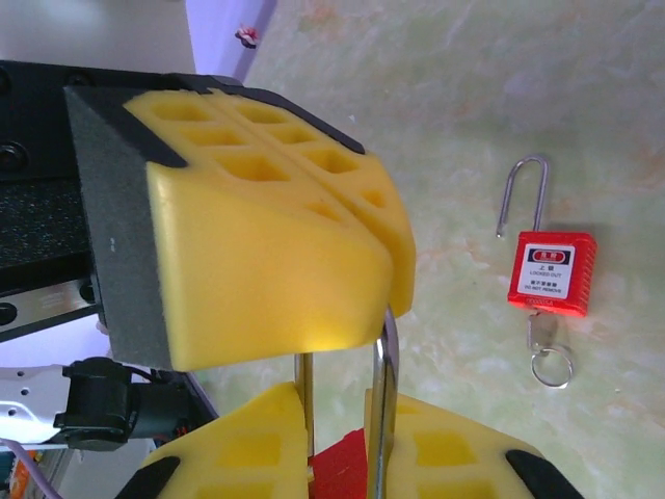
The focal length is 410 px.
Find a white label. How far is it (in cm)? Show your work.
Position in the image: (546, 272)
Endpoints: (542, 295), (550, 245)
Size in the image = sqrt((550 - 542)**2 + (295 - 245)**2) = 51 px
Physical size ~ 3.0 cm
Depth = focal length * physical size / size in the image = 410 * 3.0 / 51 = 24.1 cm
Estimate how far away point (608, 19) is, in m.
0.265
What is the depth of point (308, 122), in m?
0.096
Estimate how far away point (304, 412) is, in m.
0.080
